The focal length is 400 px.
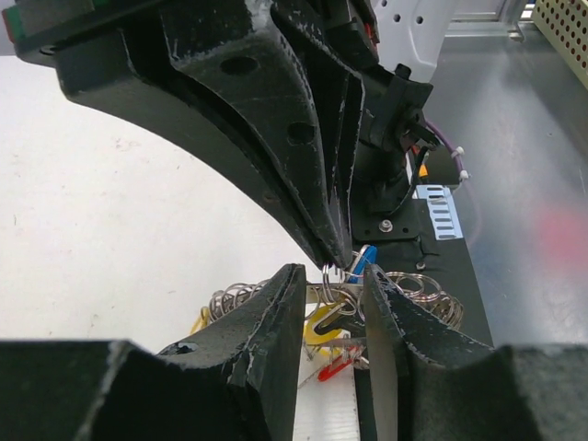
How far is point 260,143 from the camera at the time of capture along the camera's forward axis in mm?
123

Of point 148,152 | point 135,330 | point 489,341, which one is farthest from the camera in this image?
point 148,152

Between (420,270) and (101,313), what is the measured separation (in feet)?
0.996

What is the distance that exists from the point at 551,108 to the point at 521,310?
30.1 cm

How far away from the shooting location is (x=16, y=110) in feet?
1.747

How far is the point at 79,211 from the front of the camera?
1.467ft

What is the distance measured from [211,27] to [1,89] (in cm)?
60.7

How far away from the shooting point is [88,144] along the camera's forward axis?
496mm

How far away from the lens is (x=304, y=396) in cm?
33.5

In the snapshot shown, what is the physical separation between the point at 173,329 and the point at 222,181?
167 mm

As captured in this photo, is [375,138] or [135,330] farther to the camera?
[135,330]

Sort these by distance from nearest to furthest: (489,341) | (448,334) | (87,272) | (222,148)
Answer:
(448,334)
(222,148)
(489,341)
(87,272)

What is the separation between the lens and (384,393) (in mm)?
90

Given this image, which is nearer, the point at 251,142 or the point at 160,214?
the point at 251,142

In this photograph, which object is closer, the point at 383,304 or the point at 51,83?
the point at 383,304

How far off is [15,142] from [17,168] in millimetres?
43

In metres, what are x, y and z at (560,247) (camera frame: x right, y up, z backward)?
(0.281, -0.028, -0.391)

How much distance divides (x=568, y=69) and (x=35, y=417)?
68.9 cm

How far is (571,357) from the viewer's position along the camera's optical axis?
3.1 centimetres

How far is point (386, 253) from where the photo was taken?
1.286ft

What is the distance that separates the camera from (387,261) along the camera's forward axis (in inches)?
15.27

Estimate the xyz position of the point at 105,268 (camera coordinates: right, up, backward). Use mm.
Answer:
(-183, -47, -411)

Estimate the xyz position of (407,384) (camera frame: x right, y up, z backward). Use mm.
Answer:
(17, -25, -59)
